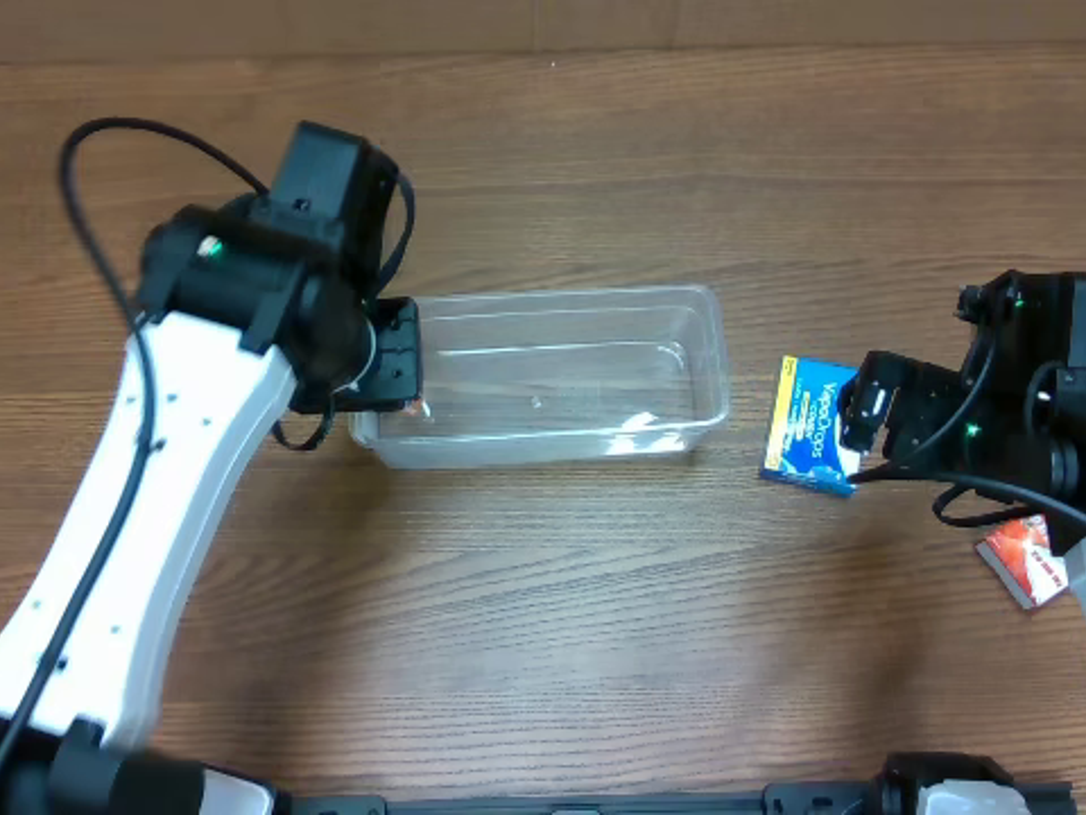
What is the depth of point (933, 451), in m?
0.652
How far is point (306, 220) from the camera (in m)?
0.525
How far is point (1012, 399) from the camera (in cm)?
60.2
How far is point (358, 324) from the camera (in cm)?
58.3
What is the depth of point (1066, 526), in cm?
49.5
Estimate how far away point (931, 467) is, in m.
0.653
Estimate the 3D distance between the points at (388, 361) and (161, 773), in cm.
28.7
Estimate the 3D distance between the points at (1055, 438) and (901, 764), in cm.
31.2
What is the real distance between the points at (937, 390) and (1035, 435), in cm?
14.1
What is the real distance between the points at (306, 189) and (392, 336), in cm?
13.4
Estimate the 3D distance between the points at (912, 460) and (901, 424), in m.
0.025
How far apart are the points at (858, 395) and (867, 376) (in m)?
0.013
